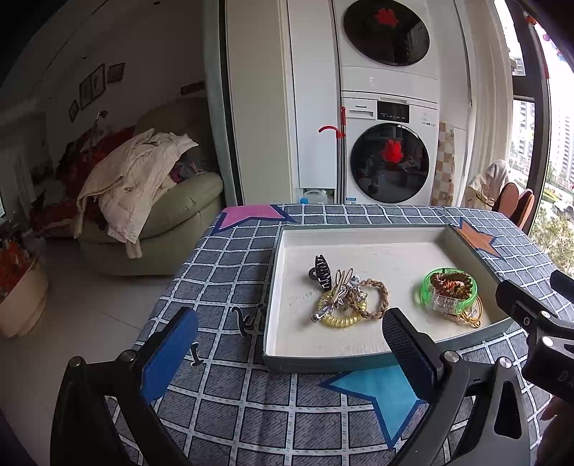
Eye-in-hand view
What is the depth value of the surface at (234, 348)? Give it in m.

0.201

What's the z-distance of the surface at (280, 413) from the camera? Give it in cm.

14.2

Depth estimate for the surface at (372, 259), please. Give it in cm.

30.0

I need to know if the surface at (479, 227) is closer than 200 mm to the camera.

no

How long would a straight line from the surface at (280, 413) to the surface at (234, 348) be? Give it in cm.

8.3

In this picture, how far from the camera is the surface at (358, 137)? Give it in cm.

108.6

